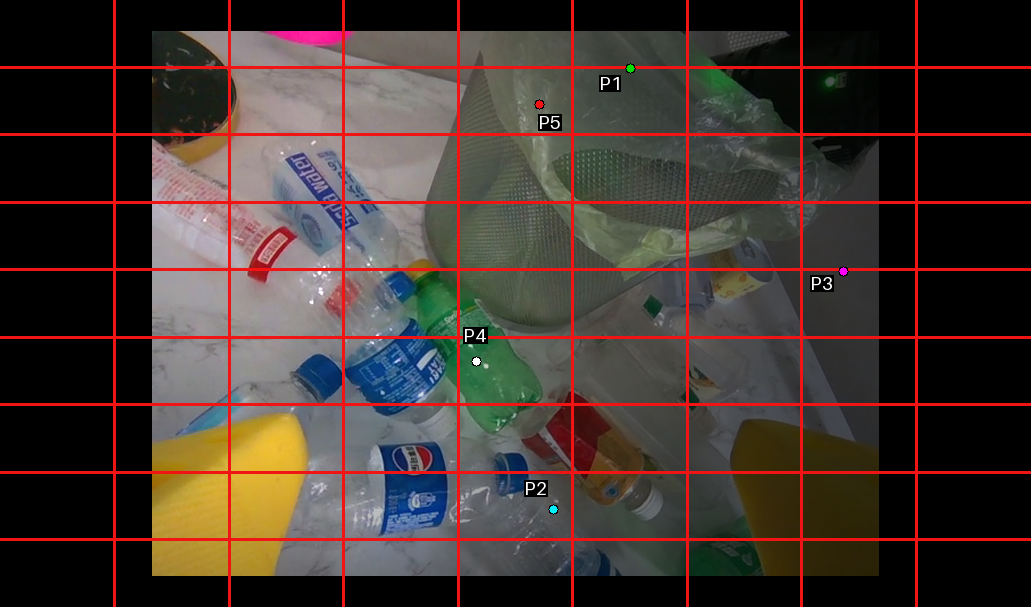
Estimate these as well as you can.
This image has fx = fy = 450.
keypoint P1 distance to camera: 0.188 m
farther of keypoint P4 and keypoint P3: keypoint P3
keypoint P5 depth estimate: 0.215 m
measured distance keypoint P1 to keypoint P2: 0.322 m
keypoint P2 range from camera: 0.362 m
